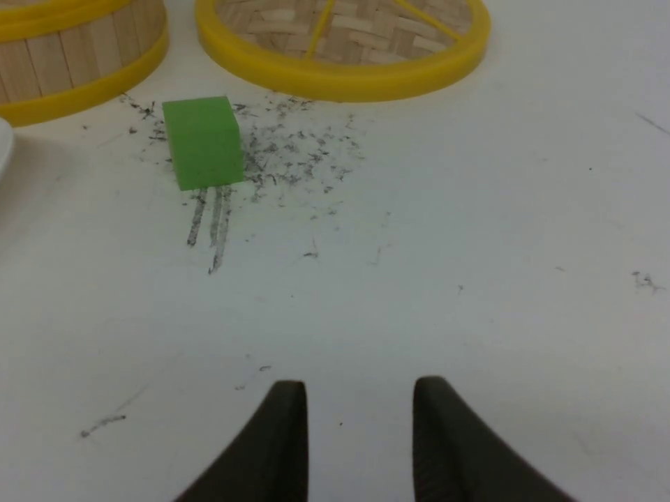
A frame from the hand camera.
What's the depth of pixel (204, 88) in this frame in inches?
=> approximately 16.6 inches
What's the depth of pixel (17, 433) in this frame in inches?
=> approximately 9.1 inches
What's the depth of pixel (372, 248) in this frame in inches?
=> approximately 12.4 inches
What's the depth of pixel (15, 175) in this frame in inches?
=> approximately 13.6 inches
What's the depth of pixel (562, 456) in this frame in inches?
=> approximately 9.3 inches
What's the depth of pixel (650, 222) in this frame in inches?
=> approximately 13.4 inches
